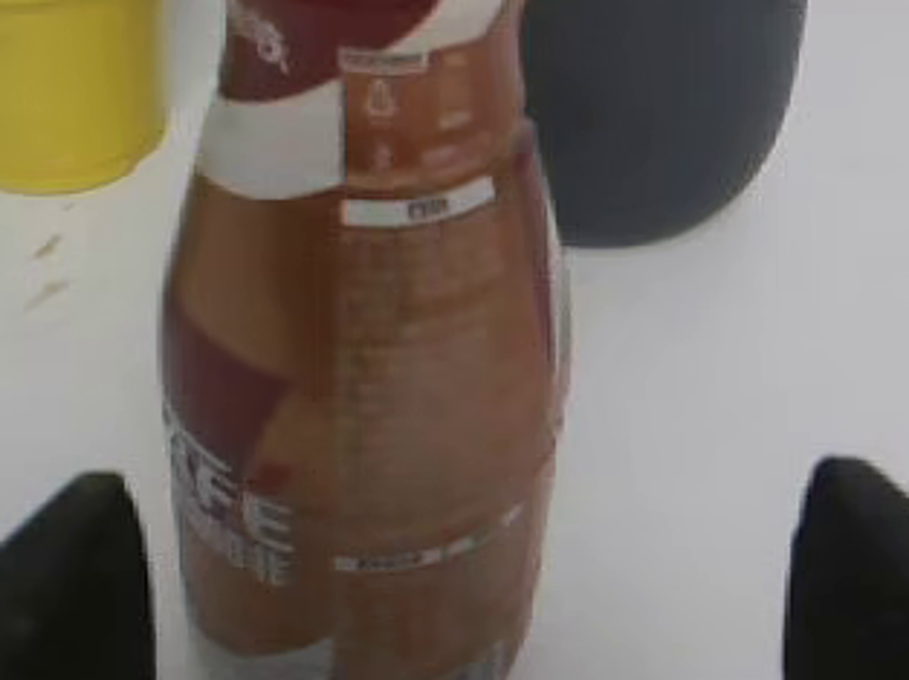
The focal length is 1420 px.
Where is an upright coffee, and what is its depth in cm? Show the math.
Pixel: (366, 253)
Edges: (186, 199), (551, 199)
Size in the image = 551 - 186 = 365 px
Physical size ≈ 4.4 cm
Depth = focal length × physical size / size in the image = 1420 × 4.4 / 365 = 17.1 cm
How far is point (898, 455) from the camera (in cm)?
27.3
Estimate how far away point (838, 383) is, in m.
0.286
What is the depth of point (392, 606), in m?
0.190
